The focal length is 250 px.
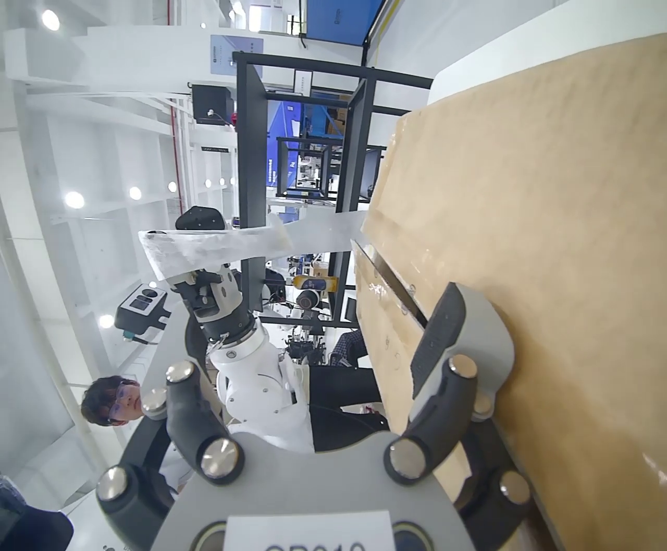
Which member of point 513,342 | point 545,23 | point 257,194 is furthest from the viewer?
point 257,194

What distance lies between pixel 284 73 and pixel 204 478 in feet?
14.313

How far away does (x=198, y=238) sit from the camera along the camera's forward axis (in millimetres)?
212

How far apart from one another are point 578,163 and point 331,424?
100.9 centimetres

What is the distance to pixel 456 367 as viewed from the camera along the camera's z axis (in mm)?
72

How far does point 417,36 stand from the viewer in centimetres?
197.1

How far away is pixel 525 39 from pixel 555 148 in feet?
1.138

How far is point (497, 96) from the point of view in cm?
11.0

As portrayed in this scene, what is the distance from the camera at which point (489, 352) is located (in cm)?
7.7

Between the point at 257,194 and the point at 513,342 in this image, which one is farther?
the point at 257,194

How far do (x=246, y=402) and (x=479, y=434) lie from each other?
0.313m

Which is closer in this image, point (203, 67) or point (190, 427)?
point (190, 427)

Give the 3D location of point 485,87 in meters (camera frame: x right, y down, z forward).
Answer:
(0.081, -0.094, 0.119)

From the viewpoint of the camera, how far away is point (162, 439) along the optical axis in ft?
0.234

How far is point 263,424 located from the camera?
0.345m

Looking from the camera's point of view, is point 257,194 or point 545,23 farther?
point 257,194

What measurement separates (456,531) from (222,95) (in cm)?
484.4

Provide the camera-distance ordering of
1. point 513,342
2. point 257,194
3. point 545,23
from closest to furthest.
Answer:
point 513,342 < point 545,23 < point 257,194

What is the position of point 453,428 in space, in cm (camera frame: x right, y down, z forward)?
(3.3, 4.0, 6.4)

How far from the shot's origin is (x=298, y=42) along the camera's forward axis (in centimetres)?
339.6

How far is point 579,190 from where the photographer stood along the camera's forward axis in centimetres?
7.0

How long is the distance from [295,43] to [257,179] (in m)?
3.907

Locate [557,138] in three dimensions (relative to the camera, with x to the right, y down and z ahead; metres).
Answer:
(0.079, -0.046, 0.079)
